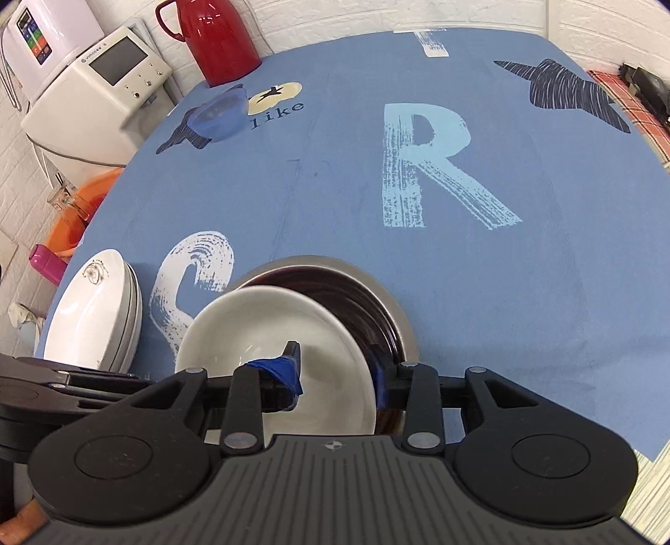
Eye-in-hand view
Any red thermos in view? (yes/no) Answer: Yes.
